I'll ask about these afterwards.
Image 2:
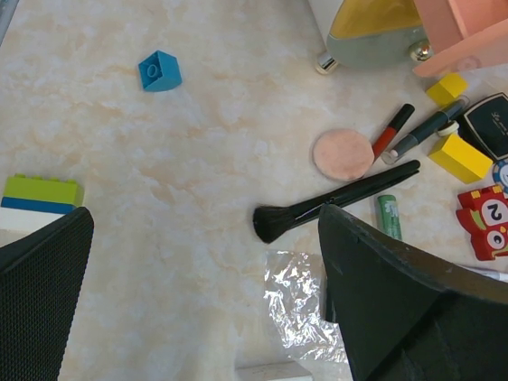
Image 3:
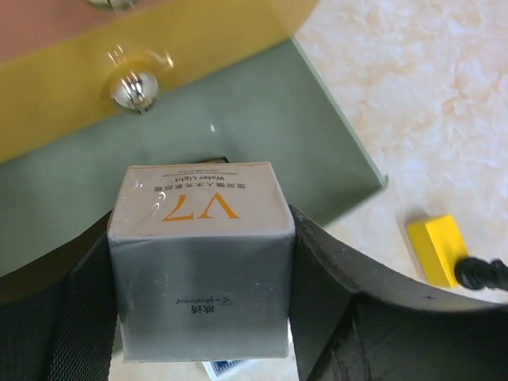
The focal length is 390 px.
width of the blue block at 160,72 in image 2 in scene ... 43 mm
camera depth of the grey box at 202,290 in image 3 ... 111 mm
